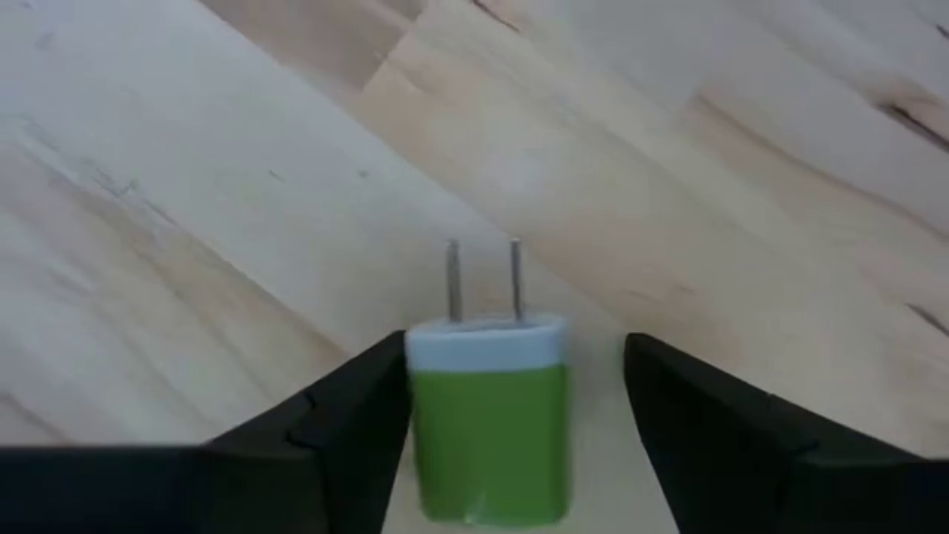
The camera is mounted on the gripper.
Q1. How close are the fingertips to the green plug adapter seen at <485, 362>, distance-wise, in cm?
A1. 2.3

